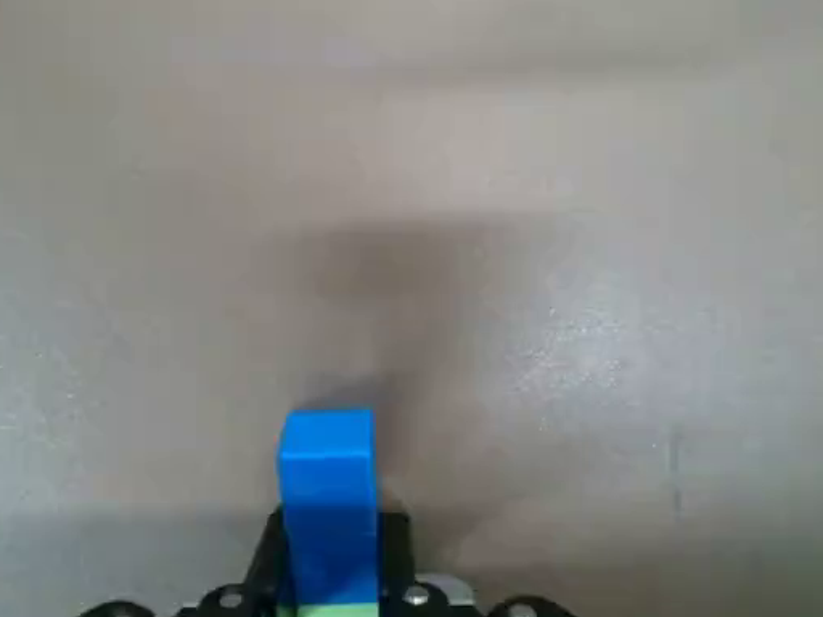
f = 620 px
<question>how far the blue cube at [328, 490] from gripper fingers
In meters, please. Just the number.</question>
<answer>0.044</answer>
